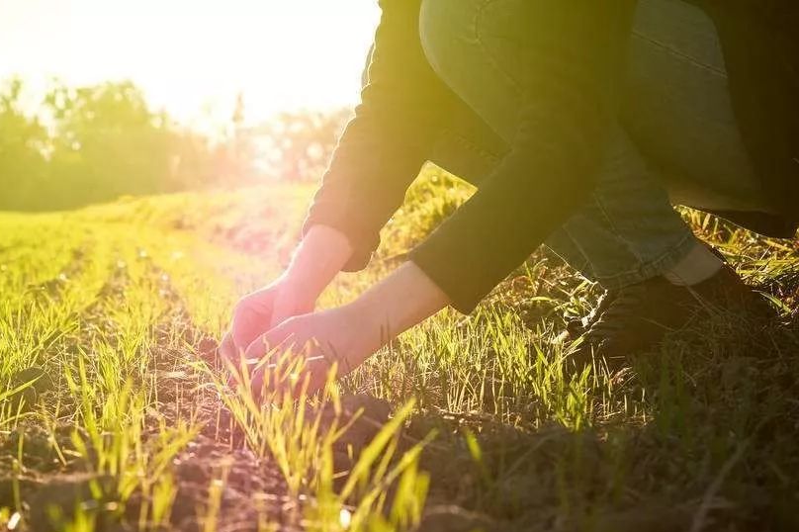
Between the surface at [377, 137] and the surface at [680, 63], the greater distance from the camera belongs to the surface at [377, 137].
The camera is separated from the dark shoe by 41.1 inches.
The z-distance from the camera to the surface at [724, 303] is 40.6 inches.
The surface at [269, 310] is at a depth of 40.4 inches.
